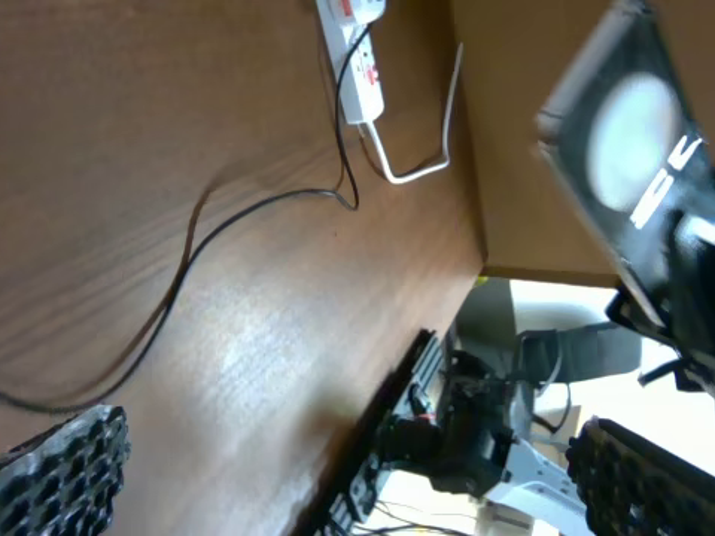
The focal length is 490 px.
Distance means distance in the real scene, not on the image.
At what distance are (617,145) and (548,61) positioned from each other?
0.692m

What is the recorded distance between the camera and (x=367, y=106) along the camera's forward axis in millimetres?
555

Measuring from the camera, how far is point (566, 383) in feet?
8.743

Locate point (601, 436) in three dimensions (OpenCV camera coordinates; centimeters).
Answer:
(4.7, 3.3, 9.3)

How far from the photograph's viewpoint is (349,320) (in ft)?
1.891

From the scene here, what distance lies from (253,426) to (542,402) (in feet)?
9.019

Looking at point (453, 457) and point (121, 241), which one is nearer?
point (121, 241)

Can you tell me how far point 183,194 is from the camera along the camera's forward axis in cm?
37.4

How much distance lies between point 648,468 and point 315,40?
519 millimetres

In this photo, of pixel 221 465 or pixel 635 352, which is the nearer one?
pixel 221 465

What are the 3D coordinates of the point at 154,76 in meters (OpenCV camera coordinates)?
(-0.148, -0.139, 0.351)

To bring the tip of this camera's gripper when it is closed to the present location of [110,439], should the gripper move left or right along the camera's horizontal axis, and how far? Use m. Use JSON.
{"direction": "left", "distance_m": 0.046}

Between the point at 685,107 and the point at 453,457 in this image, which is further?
the point at 453,457

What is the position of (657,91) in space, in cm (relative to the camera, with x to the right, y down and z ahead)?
(12.3, -7.2, 19.5)

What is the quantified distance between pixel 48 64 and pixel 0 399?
0.650 ft

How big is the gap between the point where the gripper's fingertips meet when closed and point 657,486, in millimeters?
52

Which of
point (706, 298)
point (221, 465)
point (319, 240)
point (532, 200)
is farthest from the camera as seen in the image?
point (532, 200)

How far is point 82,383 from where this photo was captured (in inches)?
12.24

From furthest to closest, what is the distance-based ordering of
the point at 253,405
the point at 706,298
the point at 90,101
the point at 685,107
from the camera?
the point at 253,405 → the point at 90,101 → the point at 706,298 → the point at 685,107

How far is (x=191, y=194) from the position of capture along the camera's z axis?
381mm

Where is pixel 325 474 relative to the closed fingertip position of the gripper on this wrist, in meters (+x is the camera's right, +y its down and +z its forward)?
(-0.035, 0.198, 0.446)

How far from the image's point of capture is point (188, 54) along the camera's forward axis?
0.376 m

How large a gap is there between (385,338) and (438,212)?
0.845ft

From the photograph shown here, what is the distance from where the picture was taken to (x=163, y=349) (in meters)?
0.361

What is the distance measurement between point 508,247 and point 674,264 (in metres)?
0.790

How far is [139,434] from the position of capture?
1.133 feet

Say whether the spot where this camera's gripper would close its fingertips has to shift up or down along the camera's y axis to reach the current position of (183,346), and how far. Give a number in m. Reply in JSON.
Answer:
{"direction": "down", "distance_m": 0.027}
